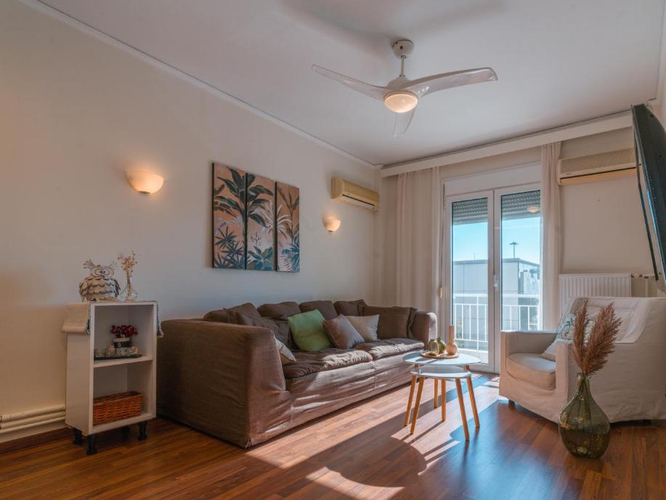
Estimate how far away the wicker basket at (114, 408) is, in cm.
255.5
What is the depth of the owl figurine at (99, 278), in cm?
253.9
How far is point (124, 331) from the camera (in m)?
2.745
